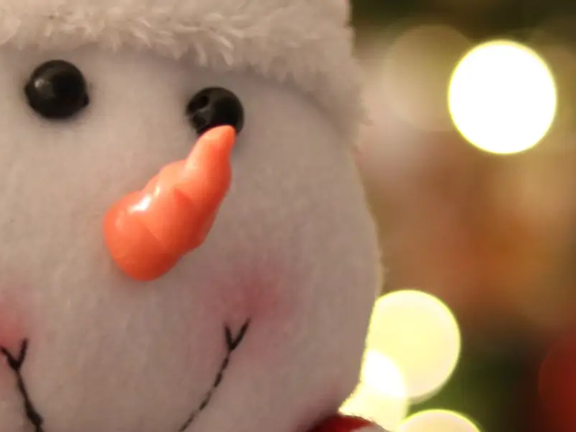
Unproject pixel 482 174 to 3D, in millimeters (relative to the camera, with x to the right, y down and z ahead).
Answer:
(121, -26, 703)

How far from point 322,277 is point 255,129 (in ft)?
0.11

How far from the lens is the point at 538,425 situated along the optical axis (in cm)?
70

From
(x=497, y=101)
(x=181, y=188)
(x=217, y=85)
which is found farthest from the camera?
(x=497, y=101)

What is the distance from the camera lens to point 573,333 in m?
0.69

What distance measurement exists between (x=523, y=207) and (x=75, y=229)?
51 centimetres

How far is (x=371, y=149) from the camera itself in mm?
707

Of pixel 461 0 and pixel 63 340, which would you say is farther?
pixel 461 0

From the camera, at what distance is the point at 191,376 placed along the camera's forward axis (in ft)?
0.76

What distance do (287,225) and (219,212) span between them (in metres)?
0.02

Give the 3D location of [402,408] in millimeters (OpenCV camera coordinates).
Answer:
(71, 119, 704)

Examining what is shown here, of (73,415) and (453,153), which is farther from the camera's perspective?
(453,153)

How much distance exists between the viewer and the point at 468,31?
697mm

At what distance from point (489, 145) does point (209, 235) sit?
49 centimetres

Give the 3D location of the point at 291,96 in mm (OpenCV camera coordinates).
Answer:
(1, -27, 259)

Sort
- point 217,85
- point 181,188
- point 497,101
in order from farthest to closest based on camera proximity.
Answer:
point 497,101, point 217,85, point 181,188

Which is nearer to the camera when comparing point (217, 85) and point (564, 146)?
point (217, 85)

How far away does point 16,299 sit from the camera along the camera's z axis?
0.71ft

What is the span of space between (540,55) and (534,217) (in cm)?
10

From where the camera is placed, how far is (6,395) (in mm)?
221

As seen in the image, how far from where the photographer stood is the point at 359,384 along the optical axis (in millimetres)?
277

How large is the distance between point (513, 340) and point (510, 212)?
8 cm

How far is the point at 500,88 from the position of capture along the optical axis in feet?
2.25
